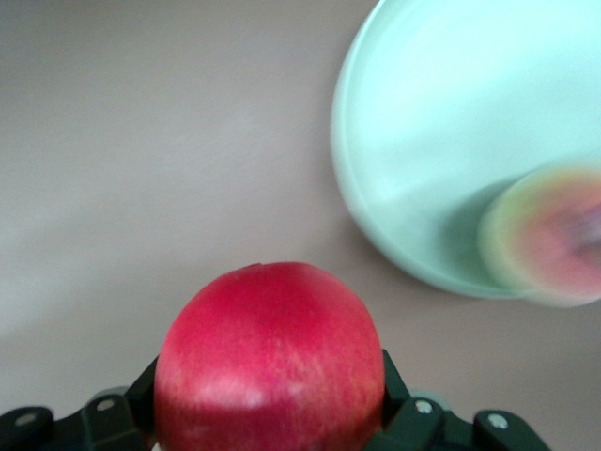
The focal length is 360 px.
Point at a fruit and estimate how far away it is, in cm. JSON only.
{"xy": [269, 365], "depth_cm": 9.9}
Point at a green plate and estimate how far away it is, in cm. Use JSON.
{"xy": [462, 94], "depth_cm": 24.1}
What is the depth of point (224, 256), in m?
0.302
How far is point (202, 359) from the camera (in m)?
0.104
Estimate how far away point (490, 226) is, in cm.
22.8
